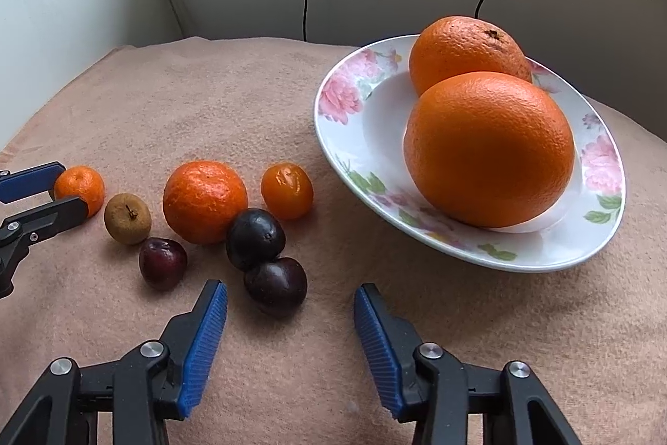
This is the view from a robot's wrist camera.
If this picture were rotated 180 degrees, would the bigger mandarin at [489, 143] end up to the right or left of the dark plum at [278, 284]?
left
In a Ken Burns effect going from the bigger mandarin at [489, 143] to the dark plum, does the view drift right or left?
left
